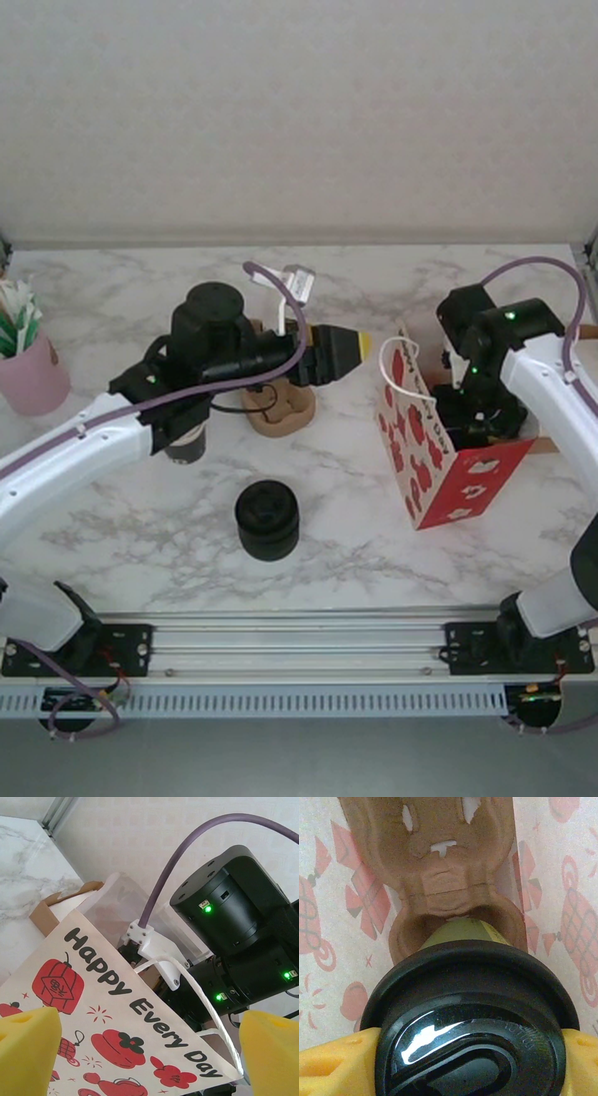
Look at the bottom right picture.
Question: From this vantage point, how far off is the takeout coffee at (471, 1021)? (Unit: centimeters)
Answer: The takeout coffee at (471, 1021) sits about 7 centimeters away.

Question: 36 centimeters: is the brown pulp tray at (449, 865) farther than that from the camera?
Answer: Nope

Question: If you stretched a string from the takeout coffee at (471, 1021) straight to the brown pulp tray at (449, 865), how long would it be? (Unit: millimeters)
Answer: I get 134 millimeters.

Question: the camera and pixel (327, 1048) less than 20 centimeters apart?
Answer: Yep

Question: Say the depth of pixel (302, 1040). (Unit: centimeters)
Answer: Somewhere near 10 centimeters.

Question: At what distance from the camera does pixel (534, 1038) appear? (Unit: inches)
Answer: Somewhere near 3 inches.

